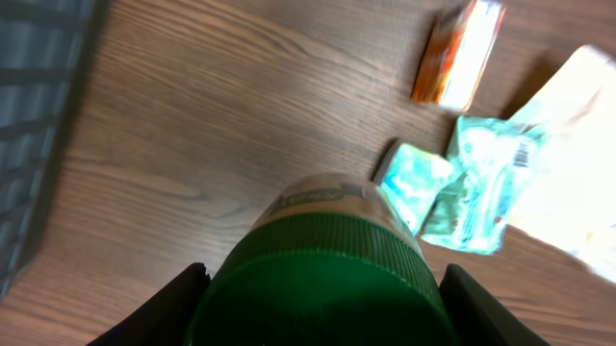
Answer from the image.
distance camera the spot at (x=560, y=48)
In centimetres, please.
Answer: 26.6
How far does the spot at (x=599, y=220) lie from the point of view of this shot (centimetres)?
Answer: 28.2
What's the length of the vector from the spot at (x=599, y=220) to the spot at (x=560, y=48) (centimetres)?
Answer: 15.9
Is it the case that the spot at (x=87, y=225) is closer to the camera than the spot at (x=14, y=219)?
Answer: no
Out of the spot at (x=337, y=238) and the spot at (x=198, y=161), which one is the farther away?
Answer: spot at (x=198, y=161)
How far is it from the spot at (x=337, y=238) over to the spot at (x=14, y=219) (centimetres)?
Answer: 28.3
